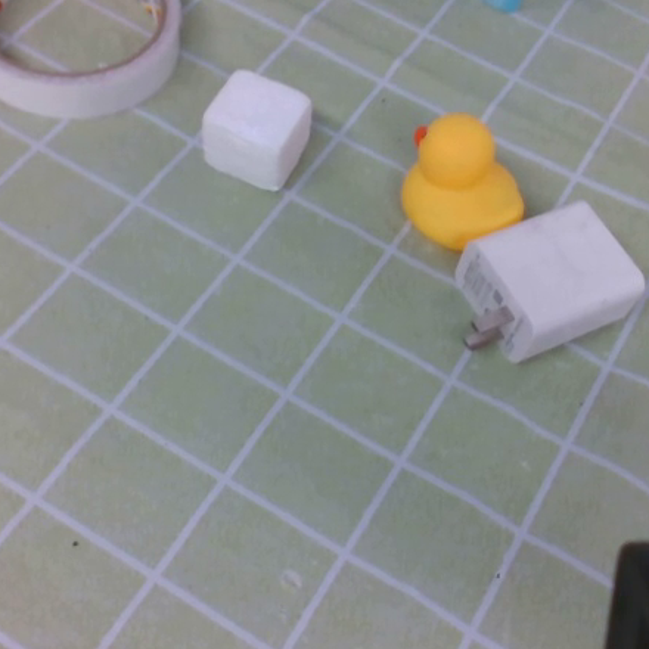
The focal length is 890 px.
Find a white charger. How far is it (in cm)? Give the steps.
Pixel: (552, 279)
Opposite edges: (474, 311), (623, 249)
Size in the image = √((623 - 474)² + (311 - 249)²) = 161 px
Real size ≈ 6.2 cm
Depth = focal length × real size / size in the image = 890 × 6.2 / 161 = 34.3 cm
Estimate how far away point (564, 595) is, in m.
0.312
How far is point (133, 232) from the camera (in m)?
0.368
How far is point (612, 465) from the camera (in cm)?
33.9
